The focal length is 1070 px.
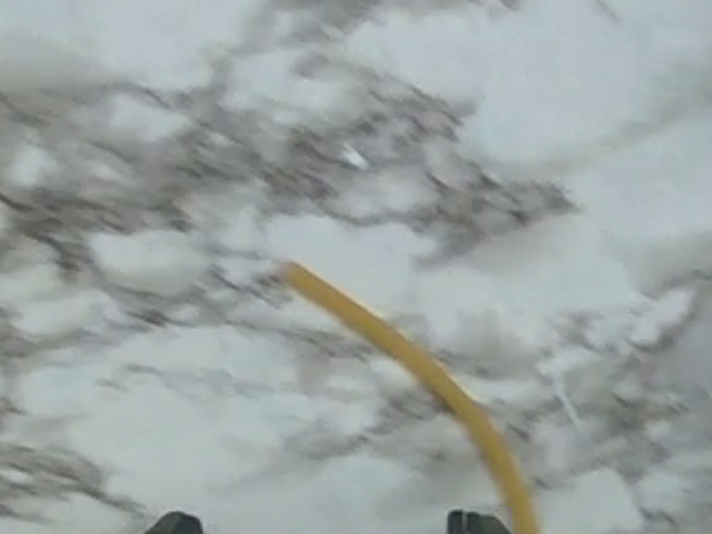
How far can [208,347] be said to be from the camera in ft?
1.197

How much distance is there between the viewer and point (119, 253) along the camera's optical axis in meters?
0.362

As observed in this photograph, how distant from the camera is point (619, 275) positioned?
42.1cm

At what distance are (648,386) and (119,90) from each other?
22.6 centimetres

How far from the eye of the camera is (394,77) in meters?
0.406

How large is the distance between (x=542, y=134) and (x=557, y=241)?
4.2cm

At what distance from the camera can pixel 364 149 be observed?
397mm

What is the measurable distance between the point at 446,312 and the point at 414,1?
4.65 inches

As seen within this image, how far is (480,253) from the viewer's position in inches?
15.91

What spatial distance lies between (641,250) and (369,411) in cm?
13.2

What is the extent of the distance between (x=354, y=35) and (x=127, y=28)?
3.22 inches

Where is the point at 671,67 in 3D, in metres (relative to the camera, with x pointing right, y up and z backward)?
(0.129, 0.080, -0.448)

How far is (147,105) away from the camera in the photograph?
1.231ft

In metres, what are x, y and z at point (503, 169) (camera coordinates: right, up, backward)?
(0.056, 0.036, -0.414)

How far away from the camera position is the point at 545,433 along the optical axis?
1.307 feet

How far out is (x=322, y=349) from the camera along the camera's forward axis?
1.239 feet

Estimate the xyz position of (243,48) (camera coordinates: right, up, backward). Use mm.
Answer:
(-39, 76, -390)

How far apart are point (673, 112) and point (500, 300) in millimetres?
114
